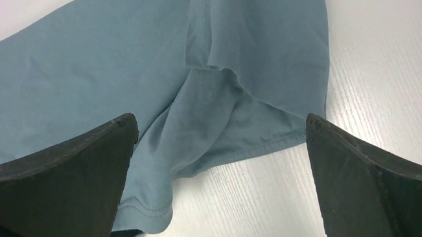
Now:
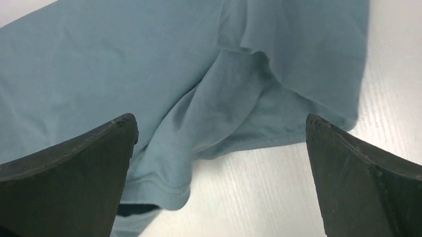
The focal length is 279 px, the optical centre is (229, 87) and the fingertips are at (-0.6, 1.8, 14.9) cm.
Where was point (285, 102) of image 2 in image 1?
[258, 114]
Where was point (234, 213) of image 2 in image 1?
[219, 228]
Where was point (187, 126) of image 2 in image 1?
[163, 147]
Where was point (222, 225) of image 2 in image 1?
out of view
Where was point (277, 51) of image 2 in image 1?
[244, 66]
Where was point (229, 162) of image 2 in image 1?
[209, 177]
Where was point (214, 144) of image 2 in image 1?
[192, 162]
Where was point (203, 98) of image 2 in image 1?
[176, 117]
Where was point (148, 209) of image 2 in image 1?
[131, 235]
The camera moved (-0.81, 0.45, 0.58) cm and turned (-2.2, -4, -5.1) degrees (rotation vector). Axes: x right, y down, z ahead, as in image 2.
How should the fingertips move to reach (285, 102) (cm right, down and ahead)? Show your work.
In image 1: (258, 114)
Lens distortion: small
Corrected for the turn = (258, 114) rotated by (2.2, 4, 5.1) degrees = (276, 107)
Shift in x = 276 − 285 = -9 px, too small to triangulate
Depth ≈ 26.0 cm
Right of the camera = (x − centre x) × depth / focal length = (285 − 229) × 26.0 / 279 = 5.2 cm
Down from the camera = (y − centre y) × depth / focal length = (102 − 87) × 26.0 / 279 = 1.4 cm
From the fingertips = (right, down, depth) − fingertips = (5.2, 1.4, 26.0) − (-0.6, 1.8, 14.9) = (5.8, -0.4, 11.1) cm
Would closing now pinch that exact spot? no
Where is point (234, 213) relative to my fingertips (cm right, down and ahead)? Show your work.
In image 1: (219, 228)
Lens distortion: small
Corrected for the turn = (219, 228) rotated by (2.2, 4, 5.1) degrees = (227, 214)
Shift in x = 227 − 234 = -7 px, too small to triangulate
Depth ≈ 28.2 cm
Right of the camera ≈ 0.5 cm
Down from the camera ≈ 12.9 cm
From the fingertips = (right, down, depth) − fingertips = (0.5, 12.9, 28.2) − (-0.6, 1.8, 14.9) = (1.1, 11.1, 13.3) cm
Would closing now pinch that exact spot? no
